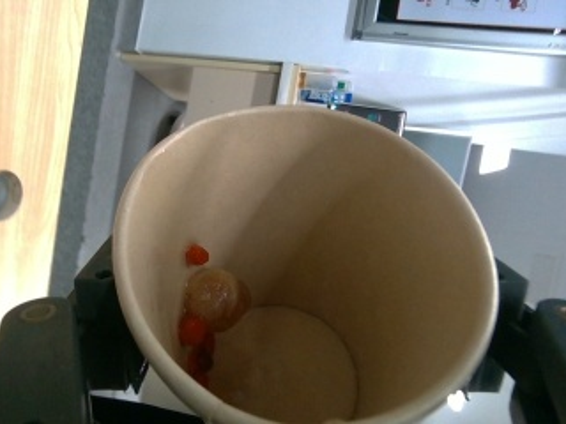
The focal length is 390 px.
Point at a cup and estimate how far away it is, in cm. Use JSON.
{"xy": [367, 219], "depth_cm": 10.5}
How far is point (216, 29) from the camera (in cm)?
146.7
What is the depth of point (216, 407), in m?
0.05
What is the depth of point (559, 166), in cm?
204.1
